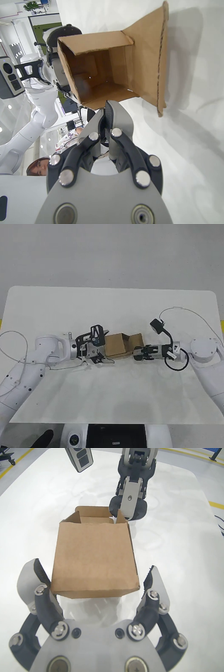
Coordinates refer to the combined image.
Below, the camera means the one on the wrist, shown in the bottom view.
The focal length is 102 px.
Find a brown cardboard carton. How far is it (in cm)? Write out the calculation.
Position in the image: (95, 553)
Edge pixels: (55, 553), (133, 550)
Size in the image = √((133 - 55)² + (553 - 550)²) = 78 px
Actual size ≈ 8.2 cm
Depth = focal length × actual size / size in the image = 102 × 8.2 / 78 = 10.7 cm
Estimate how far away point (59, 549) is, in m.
0.105
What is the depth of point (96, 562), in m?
0.101
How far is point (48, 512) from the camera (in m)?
0.232
